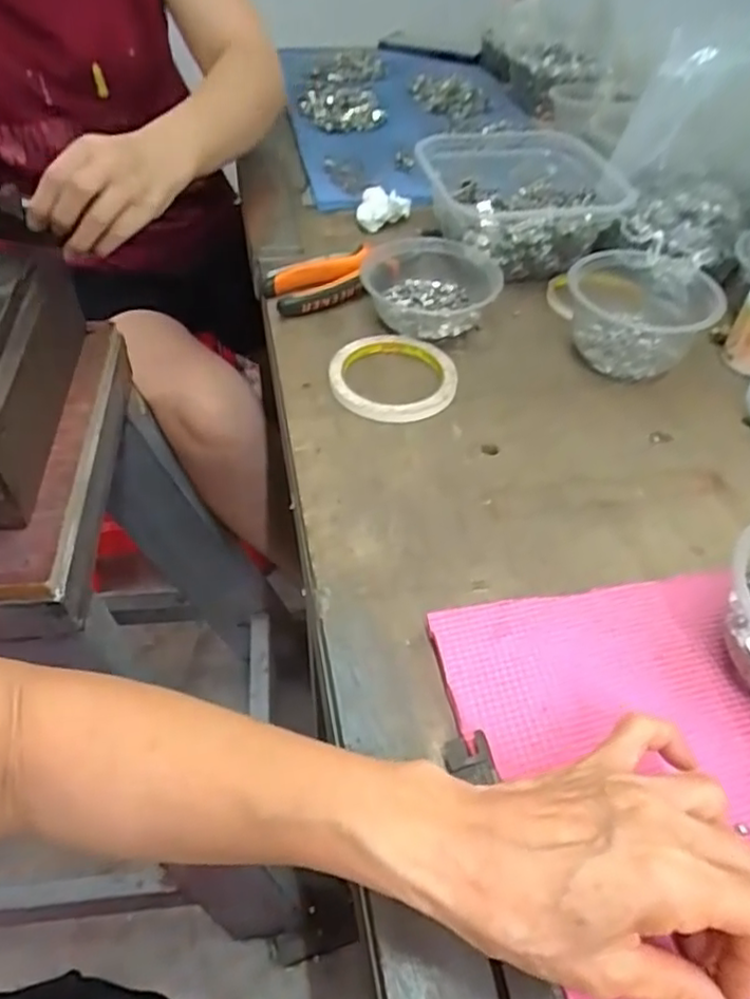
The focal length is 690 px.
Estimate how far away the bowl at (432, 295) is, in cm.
59.9
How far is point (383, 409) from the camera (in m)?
0.531
